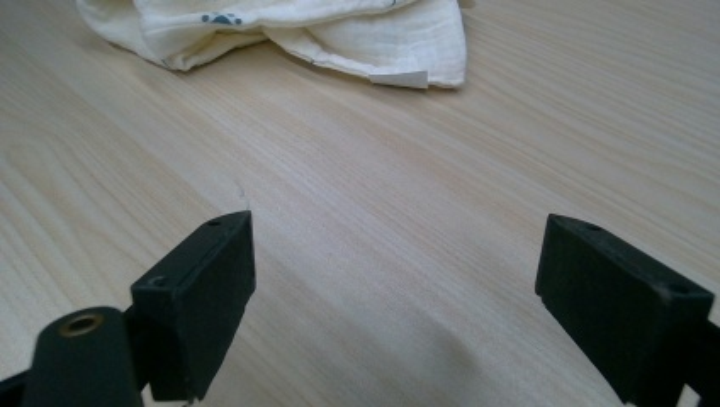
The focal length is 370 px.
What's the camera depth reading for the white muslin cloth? That's 19.5 centimeters.
